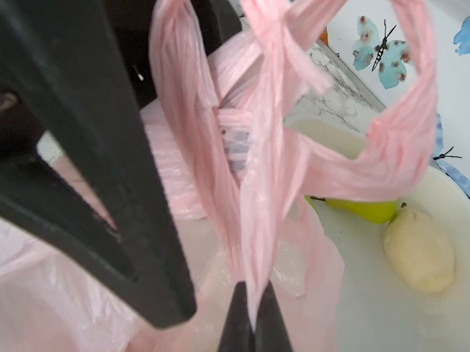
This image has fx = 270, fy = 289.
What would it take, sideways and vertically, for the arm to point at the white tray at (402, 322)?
Jog 6.8 inches to the right and 8.5 inches down.
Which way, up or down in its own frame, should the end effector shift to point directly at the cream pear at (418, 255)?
For pointing at the cream pear at (418, 255), the required vertical shift in gripper coordinates is down.
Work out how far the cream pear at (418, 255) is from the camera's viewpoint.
About 11.3 inches.
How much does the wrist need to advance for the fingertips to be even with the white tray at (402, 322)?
The white tray at (402, 322) is 5.0 inches ahead.
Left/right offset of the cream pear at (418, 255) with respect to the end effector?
Close to 7.1 inches to the right.
